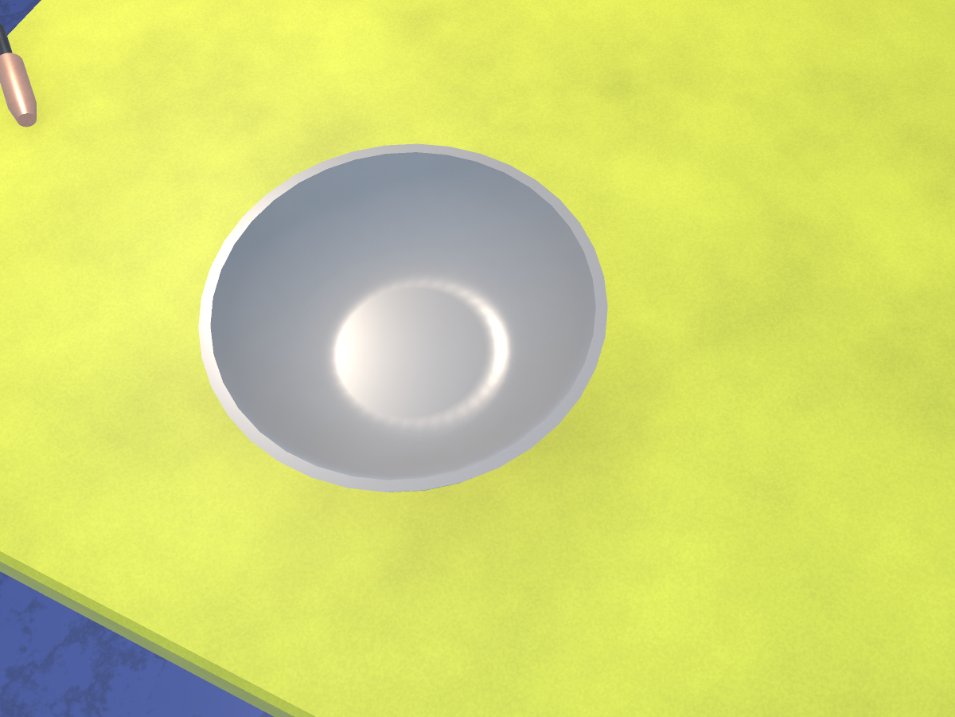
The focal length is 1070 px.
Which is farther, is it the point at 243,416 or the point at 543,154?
the point at 543,154

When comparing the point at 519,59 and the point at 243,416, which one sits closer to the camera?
the point at 243,416

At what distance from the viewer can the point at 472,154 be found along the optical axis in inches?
11.61

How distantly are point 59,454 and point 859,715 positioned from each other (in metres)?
0.211

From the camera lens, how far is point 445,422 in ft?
0.928

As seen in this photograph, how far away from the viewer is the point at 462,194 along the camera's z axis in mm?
301

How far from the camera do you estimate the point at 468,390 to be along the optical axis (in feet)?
0.942

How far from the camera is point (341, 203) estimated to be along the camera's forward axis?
0.301m

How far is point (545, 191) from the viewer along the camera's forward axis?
288 millimetres

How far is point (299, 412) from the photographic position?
0.280m

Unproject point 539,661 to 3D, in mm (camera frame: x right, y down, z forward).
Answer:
(15, 72, 256)

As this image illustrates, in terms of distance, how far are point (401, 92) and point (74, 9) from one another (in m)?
0.121

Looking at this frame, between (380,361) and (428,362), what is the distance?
0.043 feet

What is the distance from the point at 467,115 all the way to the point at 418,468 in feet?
0.420

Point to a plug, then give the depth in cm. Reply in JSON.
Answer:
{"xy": [16, 84], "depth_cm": 34.0}

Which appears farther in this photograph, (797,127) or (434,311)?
(797,127)

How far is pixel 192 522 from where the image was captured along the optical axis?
27.5 cm

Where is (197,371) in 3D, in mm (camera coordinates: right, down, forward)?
(-77, 4, 297)
